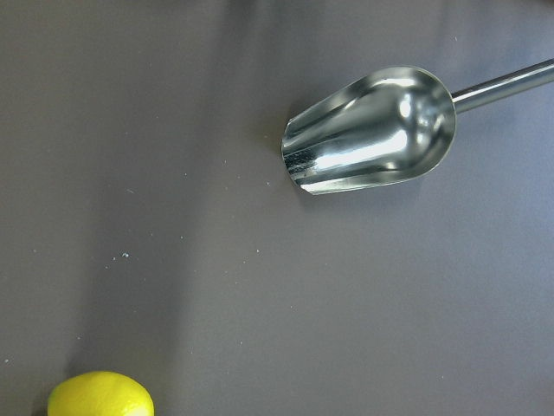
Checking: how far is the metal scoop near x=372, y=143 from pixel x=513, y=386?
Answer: My estimate is 281 mm.
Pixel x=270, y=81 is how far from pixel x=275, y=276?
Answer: I'd say 180 mm.
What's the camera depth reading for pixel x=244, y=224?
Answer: It's roughly 370 mm from the lens.
